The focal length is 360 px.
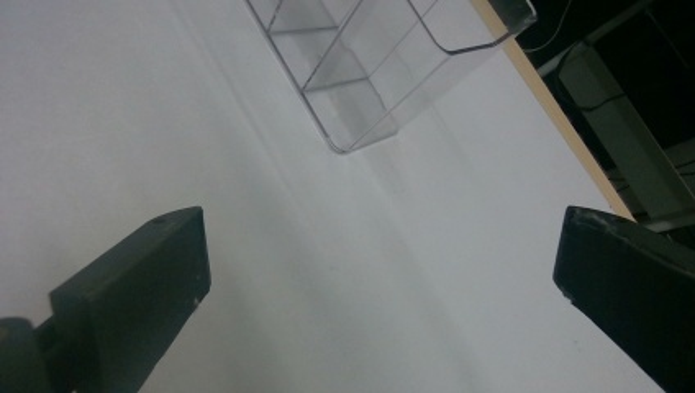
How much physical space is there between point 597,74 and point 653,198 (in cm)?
53.8

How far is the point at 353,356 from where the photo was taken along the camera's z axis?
0.162 meters

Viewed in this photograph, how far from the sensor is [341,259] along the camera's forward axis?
0.177 meters

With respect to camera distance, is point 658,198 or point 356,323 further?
point 658,198

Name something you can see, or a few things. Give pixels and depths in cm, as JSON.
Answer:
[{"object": "box", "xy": [386, 66], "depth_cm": 15.1}]

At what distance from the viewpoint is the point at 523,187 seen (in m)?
0.281

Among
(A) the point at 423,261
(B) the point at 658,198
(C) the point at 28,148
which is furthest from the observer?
(B) the point at 658,198

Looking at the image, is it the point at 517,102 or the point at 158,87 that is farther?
the point at 517,102

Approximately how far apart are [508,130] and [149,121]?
0.884 feet

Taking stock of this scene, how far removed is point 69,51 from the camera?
0.493 feet

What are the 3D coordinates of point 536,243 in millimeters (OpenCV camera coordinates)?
(140, 35, 262)

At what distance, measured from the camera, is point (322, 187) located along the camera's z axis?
0.188 m

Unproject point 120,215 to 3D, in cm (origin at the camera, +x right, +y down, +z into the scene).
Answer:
(-8.7, 0.8, 13.7)

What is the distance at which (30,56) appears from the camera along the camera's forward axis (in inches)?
5.60

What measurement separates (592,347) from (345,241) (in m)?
0.203

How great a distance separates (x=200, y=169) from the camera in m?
0.159

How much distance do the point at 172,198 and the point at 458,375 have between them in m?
0.165

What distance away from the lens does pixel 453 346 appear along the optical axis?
0.191 meters
